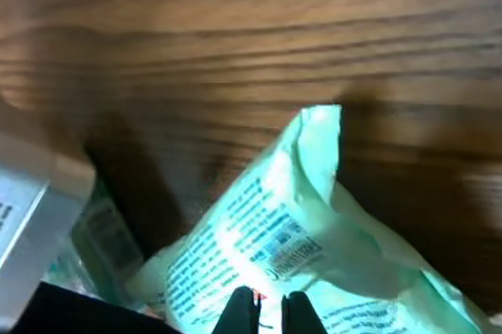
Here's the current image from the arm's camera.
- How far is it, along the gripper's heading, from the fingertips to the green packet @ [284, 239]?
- 1.2 cm
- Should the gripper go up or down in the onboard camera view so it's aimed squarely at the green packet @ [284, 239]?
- Up
